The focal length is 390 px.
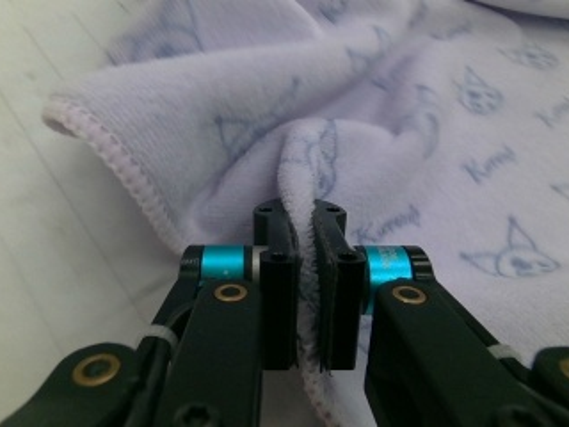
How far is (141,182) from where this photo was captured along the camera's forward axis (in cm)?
8.3

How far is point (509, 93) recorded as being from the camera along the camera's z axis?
7.17 inches

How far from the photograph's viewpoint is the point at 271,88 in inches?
4.62

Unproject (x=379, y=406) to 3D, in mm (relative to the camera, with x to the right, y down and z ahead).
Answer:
(17, 36, 72)

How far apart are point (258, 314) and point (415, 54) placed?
0.16 metres

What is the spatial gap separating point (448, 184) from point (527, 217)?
0.095ft

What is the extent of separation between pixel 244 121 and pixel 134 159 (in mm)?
38

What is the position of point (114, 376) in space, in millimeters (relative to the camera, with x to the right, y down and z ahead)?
(-24, 23, 52)

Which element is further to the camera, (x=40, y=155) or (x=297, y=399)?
(x=40, y=155)

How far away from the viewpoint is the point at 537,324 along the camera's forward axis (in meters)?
0.10

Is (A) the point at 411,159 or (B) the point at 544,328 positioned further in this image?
(A) the point at 411,159

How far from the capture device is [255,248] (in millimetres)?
83

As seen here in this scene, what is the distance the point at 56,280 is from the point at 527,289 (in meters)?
0.13

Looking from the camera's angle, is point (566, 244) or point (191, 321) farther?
point (566, 244)

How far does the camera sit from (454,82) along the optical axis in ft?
0.58

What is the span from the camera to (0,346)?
8.8cm

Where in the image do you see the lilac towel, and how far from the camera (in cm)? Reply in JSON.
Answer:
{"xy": [431, 114], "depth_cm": 15.3}

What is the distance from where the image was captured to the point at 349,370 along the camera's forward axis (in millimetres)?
87
